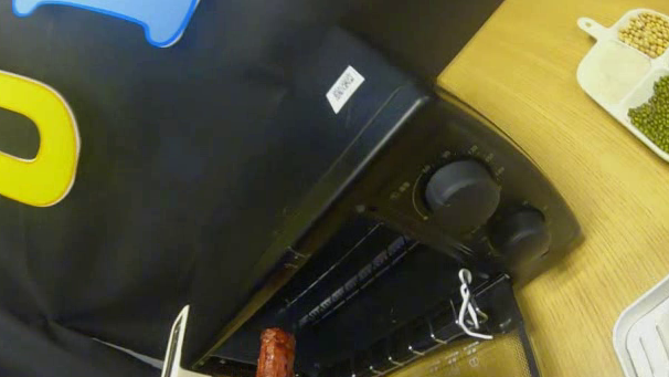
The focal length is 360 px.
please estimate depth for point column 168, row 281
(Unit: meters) 0.609 meters
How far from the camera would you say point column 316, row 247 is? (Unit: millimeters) 195 millimeters
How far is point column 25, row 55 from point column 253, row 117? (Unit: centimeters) 36.9 centimeters
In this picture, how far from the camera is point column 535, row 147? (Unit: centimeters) 29.6 centimeters
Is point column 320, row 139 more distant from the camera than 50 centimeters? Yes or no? no
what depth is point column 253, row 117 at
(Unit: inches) 17.9 inches
